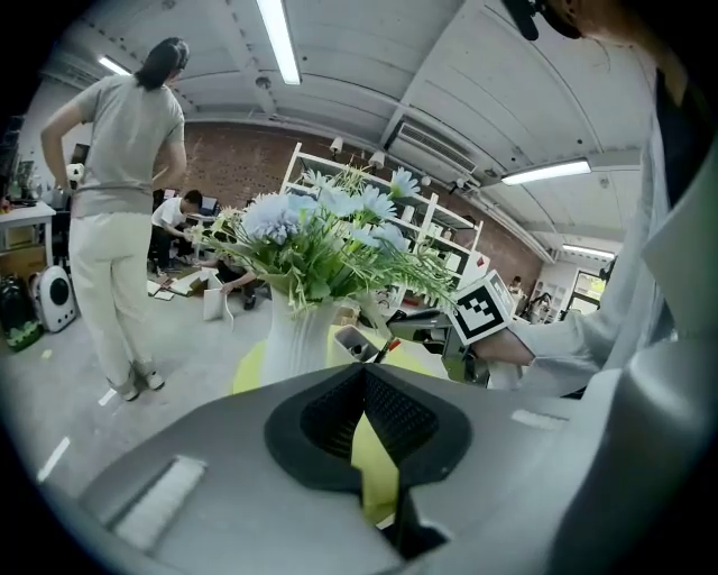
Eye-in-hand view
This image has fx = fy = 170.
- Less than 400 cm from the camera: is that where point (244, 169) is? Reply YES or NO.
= YES.
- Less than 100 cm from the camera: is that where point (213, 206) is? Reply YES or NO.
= NO.
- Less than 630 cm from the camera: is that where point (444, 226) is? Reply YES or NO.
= YES.
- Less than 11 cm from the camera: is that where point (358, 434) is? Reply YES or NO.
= NO.
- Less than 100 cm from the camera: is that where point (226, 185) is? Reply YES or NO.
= NO.
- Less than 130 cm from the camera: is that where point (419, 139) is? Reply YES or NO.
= NO.
